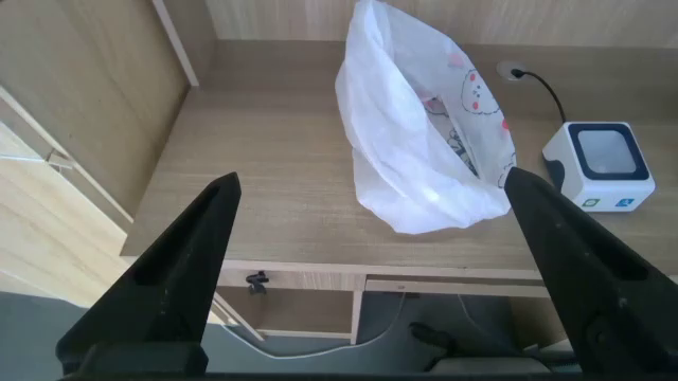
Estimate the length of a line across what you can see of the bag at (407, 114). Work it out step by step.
Real span ~ 22.3 cm
Edge pixels: (345, 127), (493, 97)
Span in pixels = sqrt((493 - 345)**2 + (127 - 97)**2) = 151 px
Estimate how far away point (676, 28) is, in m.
0.64
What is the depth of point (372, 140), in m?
0.44
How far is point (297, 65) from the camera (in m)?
0.65
